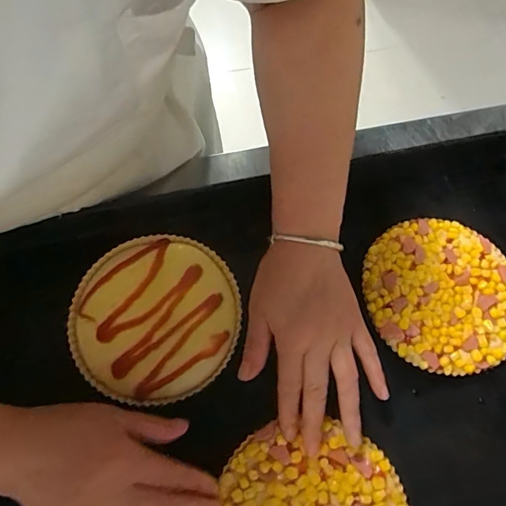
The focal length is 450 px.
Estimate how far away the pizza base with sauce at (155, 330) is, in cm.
40.8
